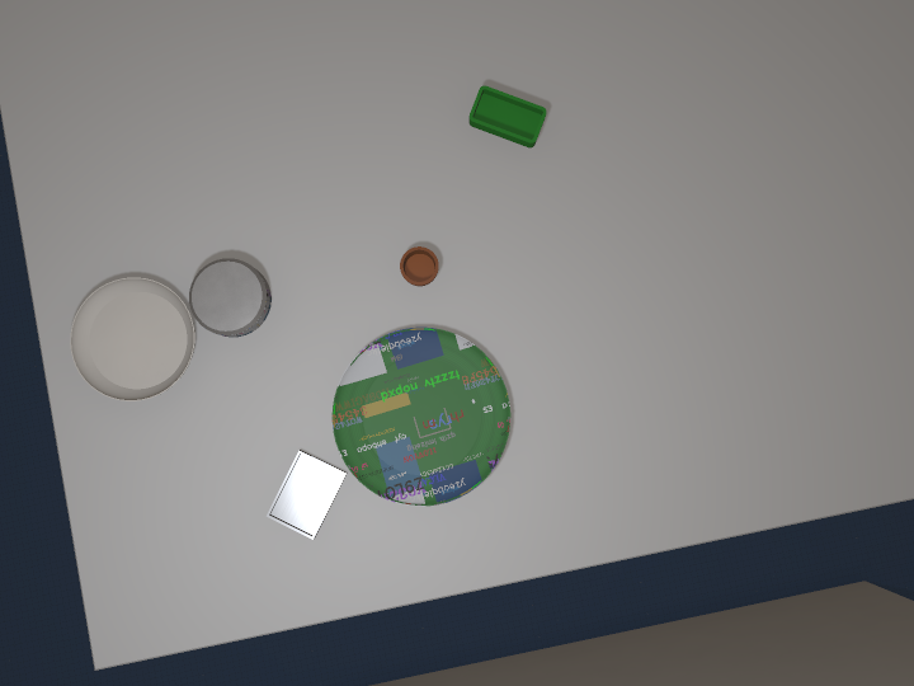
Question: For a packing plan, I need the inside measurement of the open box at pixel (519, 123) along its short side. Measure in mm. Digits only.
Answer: 36

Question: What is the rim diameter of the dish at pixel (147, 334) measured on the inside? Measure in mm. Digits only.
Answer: 135

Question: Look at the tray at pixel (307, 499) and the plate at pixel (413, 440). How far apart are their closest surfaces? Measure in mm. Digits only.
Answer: 7

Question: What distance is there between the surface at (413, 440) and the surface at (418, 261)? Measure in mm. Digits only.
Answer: 202

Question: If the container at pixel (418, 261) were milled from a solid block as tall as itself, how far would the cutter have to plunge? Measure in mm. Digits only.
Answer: 18

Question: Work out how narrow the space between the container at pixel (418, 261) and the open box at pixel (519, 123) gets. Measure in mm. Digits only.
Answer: 154

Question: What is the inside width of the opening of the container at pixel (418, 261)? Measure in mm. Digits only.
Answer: 36

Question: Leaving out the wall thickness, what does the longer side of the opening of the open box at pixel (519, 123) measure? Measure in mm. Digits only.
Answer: 73

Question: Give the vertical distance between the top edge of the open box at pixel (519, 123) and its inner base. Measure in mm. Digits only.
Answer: 14

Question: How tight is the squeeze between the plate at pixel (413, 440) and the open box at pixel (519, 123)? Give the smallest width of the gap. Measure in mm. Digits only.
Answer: 232

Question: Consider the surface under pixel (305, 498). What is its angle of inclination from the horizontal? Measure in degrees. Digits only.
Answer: 0

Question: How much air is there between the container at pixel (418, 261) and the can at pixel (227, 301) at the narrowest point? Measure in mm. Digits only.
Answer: 148

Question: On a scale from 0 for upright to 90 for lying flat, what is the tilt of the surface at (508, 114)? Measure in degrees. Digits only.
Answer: 90

